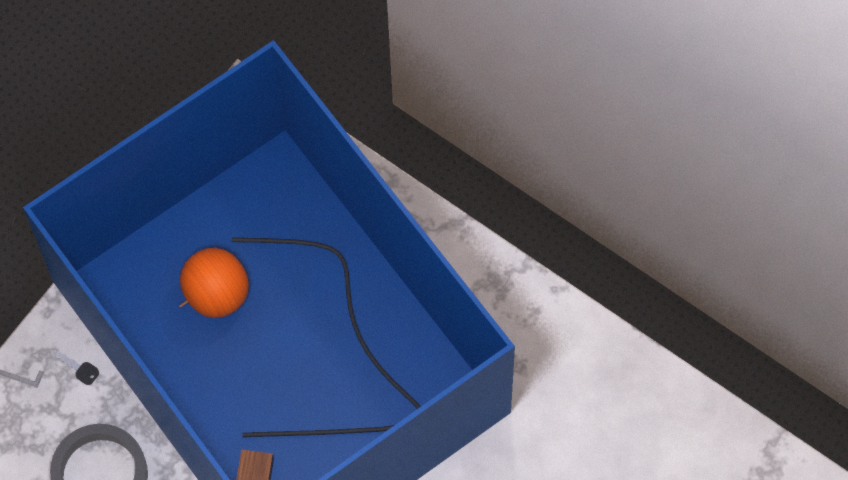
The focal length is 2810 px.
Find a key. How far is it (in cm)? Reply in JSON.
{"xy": [81, 369], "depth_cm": 291.1}
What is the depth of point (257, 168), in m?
2.988
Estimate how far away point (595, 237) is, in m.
3.651
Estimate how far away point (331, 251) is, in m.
2.950
